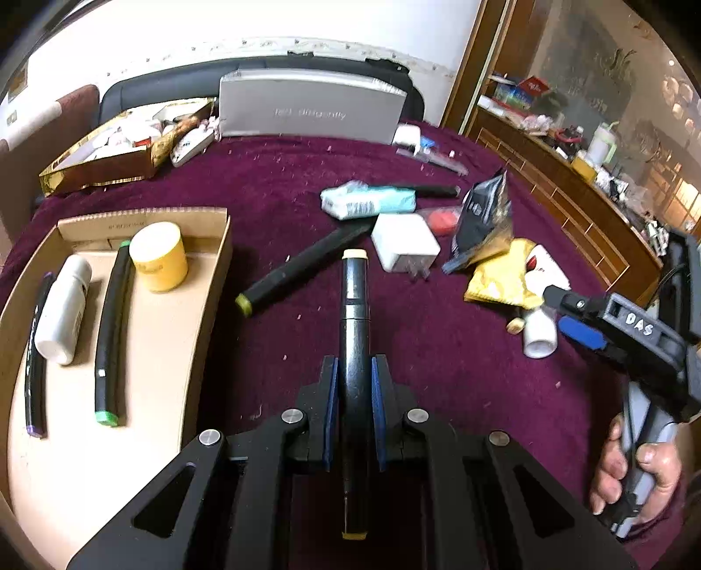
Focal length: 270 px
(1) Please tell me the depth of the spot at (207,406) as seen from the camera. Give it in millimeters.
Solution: 125 mm
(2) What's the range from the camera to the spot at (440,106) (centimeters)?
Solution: 139.5 cm
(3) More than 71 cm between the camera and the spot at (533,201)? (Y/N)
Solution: N
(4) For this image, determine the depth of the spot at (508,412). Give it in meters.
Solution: 0.156 m
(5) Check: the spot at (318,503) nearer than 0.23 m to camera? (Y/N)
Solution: Y
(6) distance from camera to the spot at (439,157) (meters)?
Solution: 0.395 m
